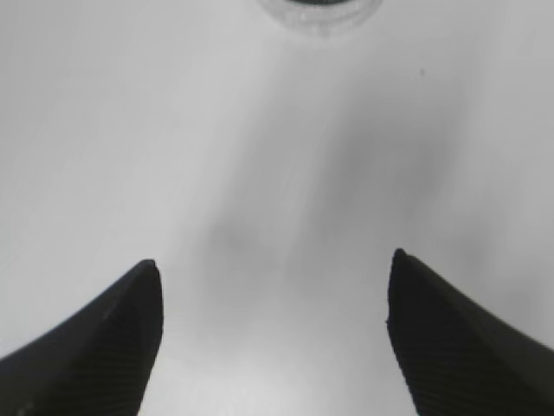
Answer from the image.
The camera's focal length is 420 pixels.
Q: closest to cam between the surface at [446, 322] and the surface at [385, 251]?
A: The surface at [446, 322]
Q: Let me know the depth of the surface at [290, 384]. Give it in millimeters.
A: 178 millimeters
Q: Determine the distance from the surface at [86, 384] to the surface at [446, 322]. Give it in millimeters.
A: 69 millimeters
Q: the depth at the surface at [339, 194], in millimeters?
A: 186 millimeters
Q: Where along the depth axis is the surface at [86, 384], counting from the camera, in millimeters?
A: 76 millimeters
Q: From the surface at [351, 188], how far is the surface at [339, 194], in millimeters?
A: 6 millimeters
